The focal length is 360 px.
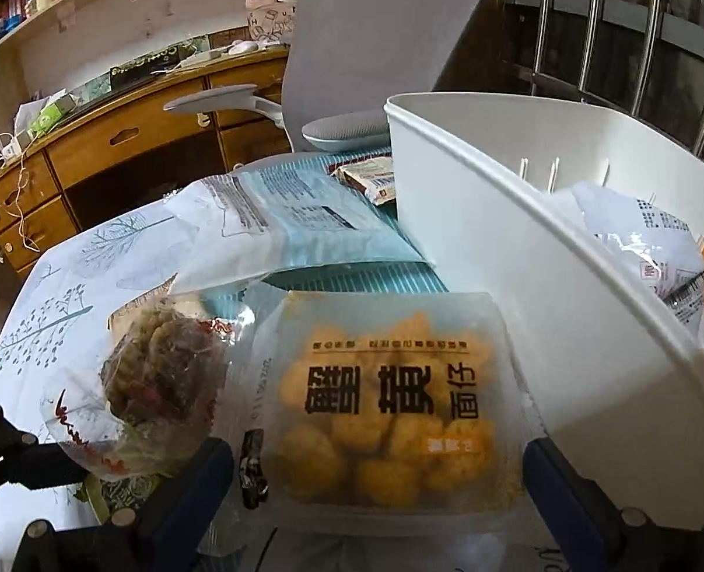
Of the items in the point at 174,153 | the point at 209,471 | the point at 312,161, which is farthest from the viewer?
the point at 174,153

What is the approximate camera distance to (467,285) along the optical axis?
0.544 feet

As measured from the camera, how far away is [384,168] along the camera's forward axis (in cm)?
28.2

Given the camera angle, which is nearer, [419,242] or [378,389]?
[378,389]

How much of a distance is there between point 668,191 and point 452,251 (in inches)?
9.47

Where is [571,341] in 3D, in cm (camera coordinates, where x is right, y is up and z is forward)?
(7.1, -1.6, 9.9)

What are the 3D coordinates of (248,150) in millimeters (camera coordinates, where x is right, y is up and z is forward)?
(-289, 382, 919)

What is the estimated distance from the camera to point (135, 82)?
0.83 meters

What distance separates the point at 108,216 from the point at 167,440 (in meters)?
1.28

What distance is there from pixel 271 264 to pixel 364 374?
0.08 m

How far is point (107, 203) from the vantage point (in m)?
1.06

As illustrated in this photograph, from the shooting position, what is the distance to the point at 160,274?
0.759 feet

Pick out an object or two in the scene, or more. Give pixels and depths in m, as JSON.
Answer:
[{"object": "orange puff bag", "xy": [389, 404], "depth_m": 0.102}]

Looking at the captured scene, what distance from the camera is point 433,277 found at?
0.20 meters

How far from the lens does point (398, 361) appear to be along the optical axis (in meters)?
0.11

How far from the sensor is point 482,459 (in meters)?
0.09

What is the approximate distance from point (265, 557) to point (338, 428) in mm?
64

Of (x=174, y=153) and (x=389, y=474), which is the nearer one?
(x=389, y=474)
